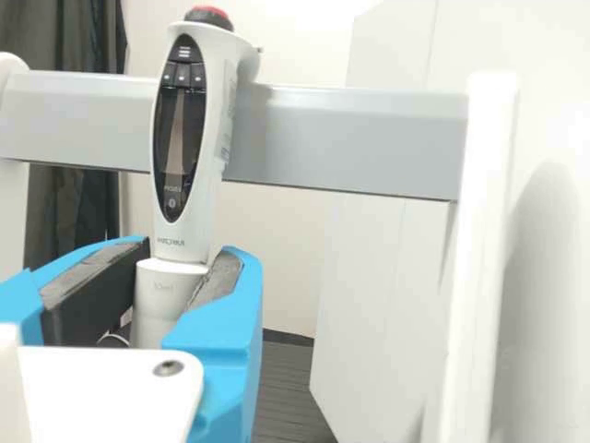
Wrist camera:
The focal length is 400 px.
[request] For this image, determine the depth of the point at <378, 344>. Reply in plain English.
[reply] About 34.4 cm from the camera.
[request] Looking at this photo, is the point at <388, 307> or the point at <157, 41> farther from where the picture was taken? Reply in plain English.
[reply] The point at <157, 41>, it's more distant.
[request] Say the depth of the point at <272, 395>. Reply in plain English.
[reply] 57.5 cm or so.
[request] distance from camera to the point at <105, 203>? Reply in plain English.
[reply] The camera is 104.4 cm from the point at <105, 203>.
